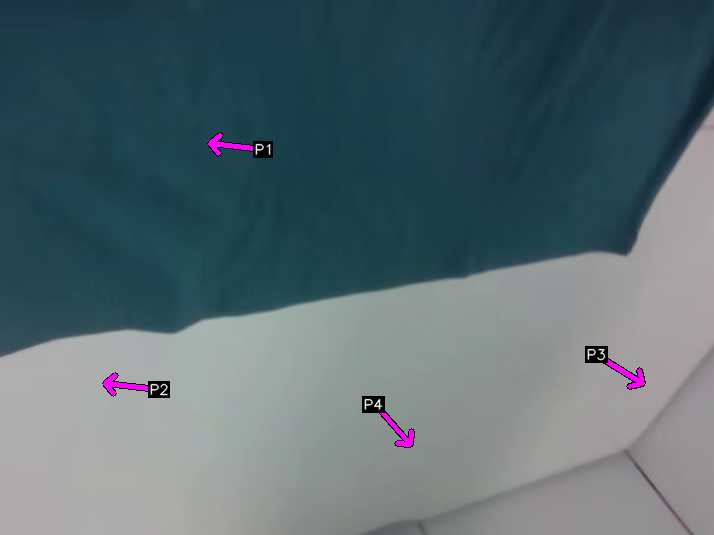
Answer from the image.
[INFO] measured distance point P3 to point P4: 0.37 m
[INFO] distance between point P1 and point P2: 0.20 m
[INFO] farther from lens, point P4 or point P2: point P4
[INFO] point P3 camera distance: 0.92 m
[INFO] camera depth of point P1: 0.36 m
